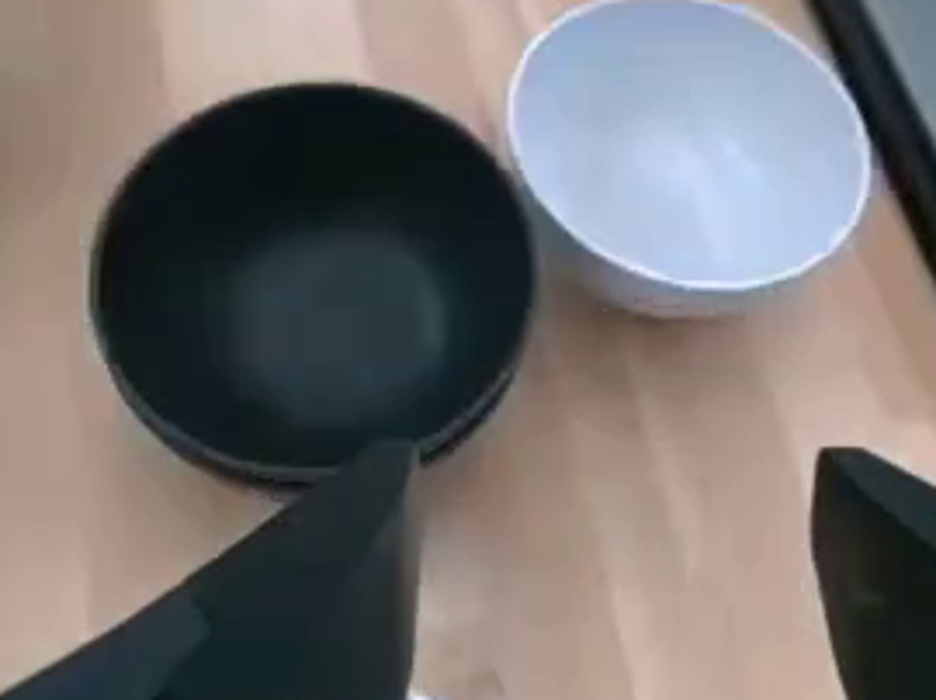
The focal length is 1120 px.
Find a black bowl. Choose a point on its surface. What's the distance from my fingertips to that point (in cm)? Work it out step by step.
Where the fingertips would meet: at (628, 507), depth: about 10.9 cm
Black bowl: at (313, 268), depth: about 44.1 cm
Ahead = object depth - fingertip depth = 44.1 - 10.9 = 33.2 cm
Right of the fingertips: about -9.2 cm
Down from the fingertips: about -3.8 cm
Total distance = sqrt(ahead^2 + right^2 + down^2) = sqrt(33.2^2 + (-9.2)^2 + (-3.8)^2) = 34.7 cm
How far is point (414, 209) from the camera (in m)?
0.436
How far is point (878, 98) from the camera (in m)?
0.562
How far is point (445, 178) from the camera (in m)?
0.422
